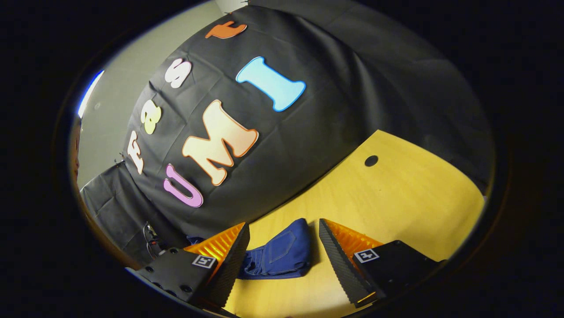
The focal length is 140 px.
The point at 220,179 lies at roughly 63.7cm from the camera.
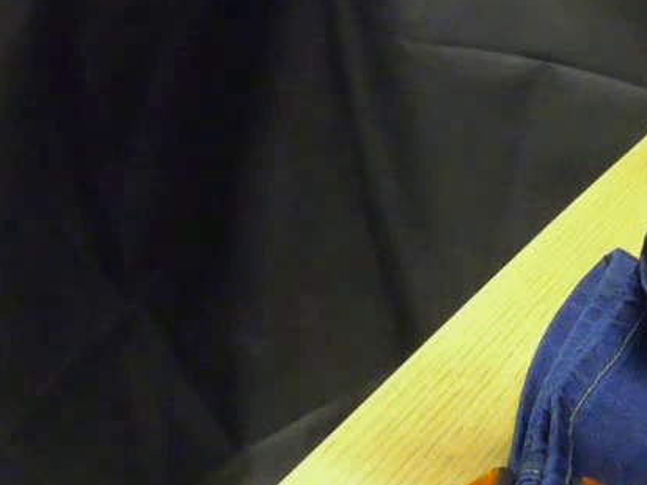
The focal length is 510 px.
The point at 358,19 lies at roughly 50.3cm from the camera.
